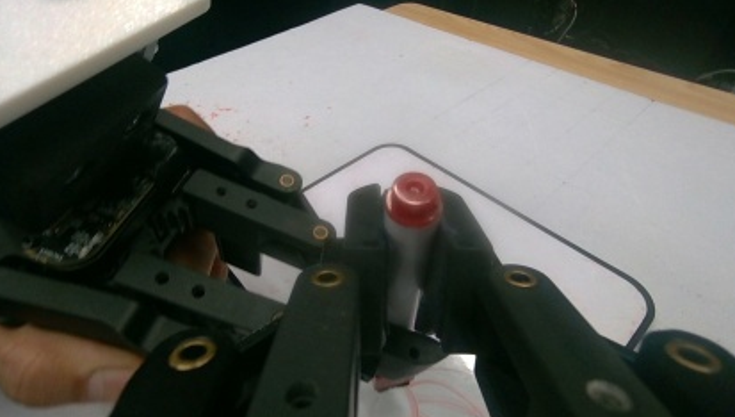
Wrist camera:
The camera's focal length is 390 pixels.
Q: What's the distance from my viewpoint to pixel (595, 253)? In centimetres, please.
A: 22.5 cm.
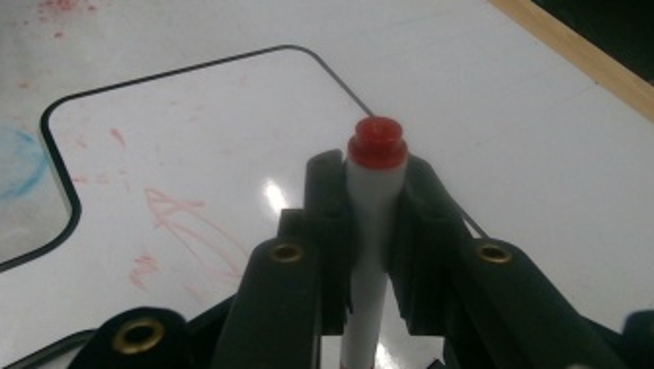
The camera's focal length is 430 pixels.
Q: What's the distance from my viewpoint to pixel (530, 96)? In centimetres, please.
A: 30.4 cm.
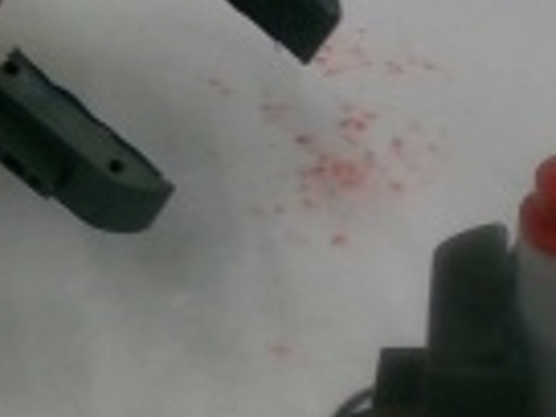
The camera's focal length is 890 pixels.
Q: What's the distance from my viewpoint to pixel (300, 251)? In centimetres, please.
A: 25.1 cm.
